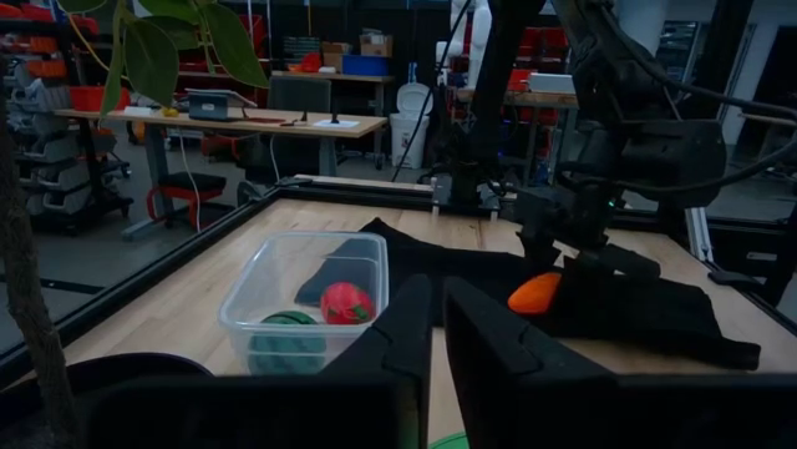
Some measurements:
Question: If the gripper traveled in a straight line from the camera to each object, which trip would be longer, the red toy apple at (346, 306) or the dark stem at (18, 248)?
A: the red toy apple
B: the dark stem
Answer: A

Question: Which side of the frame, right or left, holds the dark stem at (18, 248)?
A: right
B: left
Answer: B

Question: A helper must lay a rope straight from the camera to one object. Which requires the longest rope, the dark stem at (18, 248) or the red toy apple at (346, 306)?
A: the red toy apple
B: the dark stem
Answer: A

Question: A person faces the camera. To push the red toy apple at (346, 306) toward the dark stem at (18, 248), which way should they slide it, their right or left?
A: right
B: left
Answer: A

